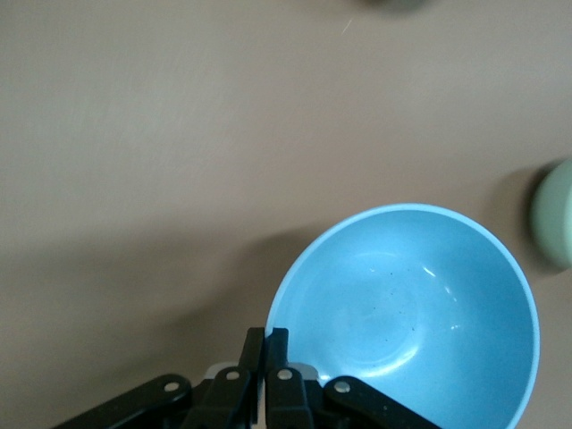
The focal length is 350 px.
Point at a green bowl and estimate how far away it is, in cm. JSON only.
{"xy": [550, 216], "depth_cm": 33.9}
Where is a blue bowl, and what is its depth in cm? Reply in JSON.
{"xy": [407, 299], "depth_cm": 19.2}
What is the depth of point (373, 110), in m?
0.294
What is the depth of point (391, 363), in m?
0.197
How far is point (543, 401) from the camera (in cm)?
41.9
